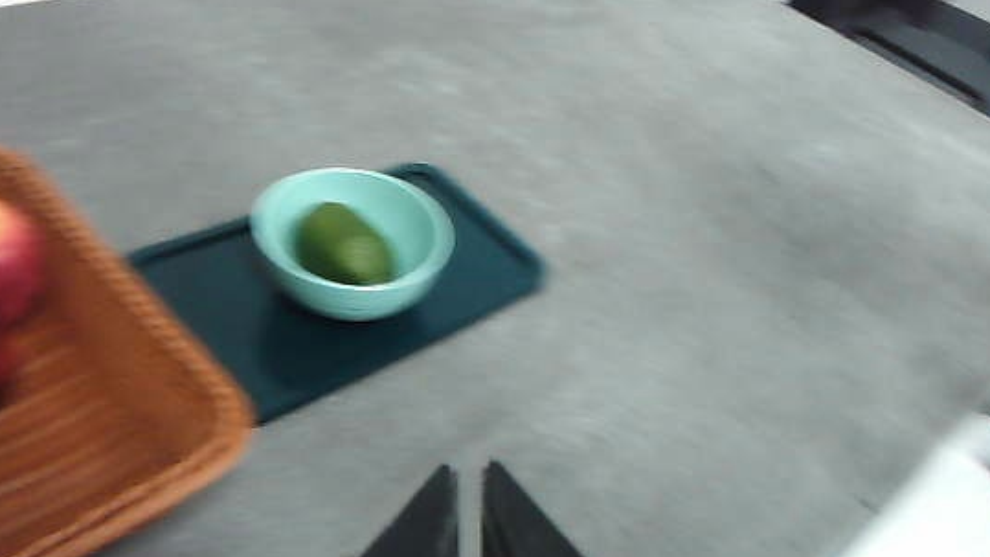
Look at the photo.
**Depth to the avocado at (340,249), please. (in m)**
0.537 meters

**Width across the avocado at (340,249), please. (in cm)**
5.9 centimeters

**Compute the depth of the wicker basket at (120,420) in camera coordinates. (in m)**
0.463 meters

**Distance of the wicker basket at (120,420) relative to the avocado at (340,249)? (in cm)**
16.5 centimeters

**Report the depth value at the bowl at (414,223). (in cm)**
57.9 centimeters

